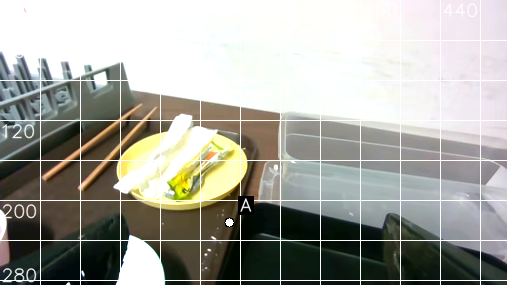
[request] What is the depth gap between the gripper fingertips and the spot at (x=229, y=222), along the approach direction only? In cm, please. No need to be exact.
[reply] Approx. 17 centimetres
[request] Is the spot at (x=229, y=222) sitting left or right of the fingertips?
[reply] Left
